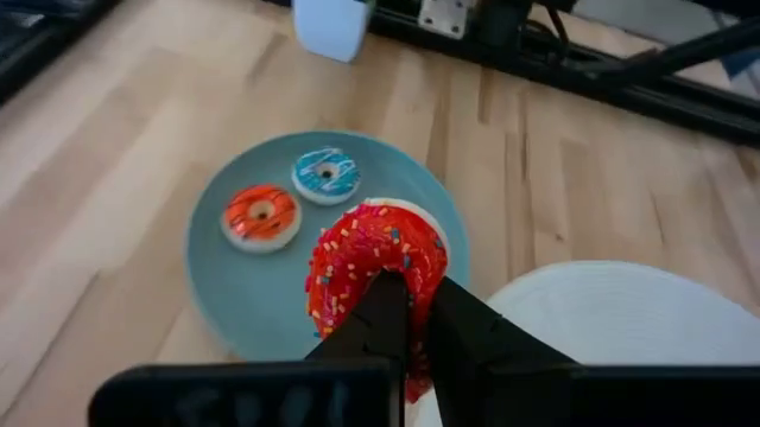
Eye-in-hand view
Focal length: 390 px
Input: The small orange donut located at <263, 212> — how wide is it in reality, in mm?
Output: Roughly 51mm
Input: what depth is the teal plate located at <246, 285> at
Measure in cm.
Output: Roughly 24.8cm
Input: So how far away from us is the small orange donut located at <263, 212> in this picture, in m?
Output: Roughly 0.266m
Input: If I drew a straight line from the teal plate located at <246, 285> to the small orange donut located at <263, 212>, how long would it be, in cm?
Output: Roughly 5.1cm
